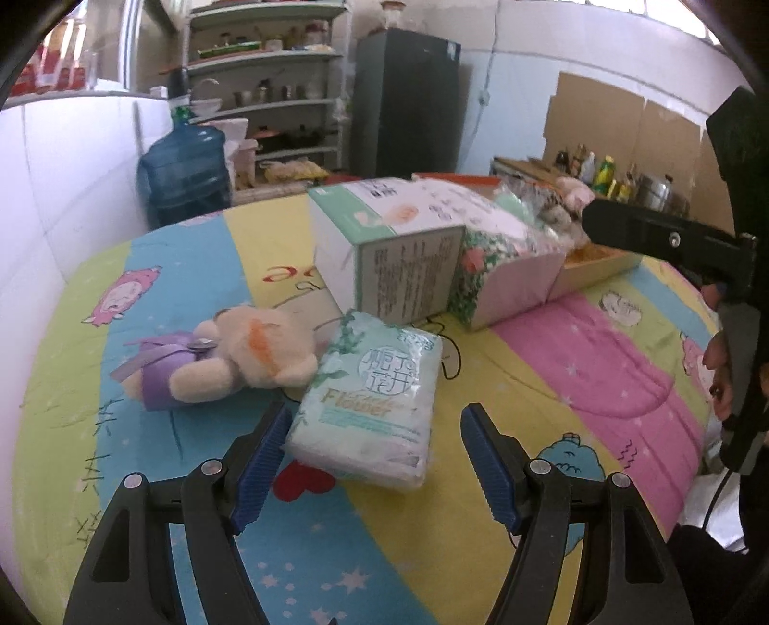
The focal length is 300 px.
Prompt: how wide the pale tissue pack seen at (361, 421) is?
Response: 5.0 centimeters.

Prompt: Guess how far the fridge is from the lens.
Response: 162.4 centimeters.

